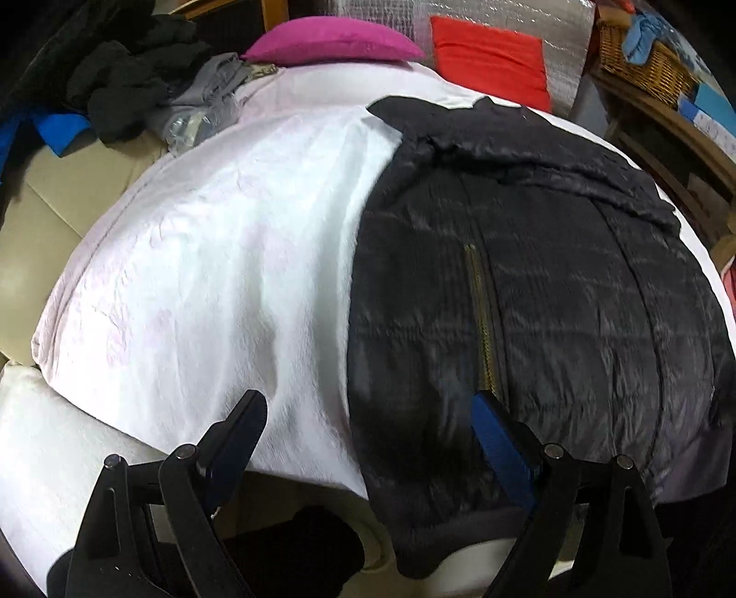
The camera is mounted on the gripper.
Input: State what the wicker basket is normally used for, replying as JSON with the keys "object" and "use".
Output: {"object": "wicker basket", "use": "holding or carrying items"}
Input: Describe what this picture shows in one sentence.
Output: A black quilted jacket lies on a white cover in a cluttered room, with a magenta pillow and a red cushion behind it and two gripper fingers in the foreground.
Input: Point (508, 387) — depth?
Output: 14.3 centimeters
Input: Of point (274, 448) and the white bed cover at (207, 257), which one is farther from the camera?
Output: The white bed cover at (207, 257)
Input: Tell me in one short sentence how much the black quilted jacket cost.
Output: I can't tell the jacket's price from the photo.
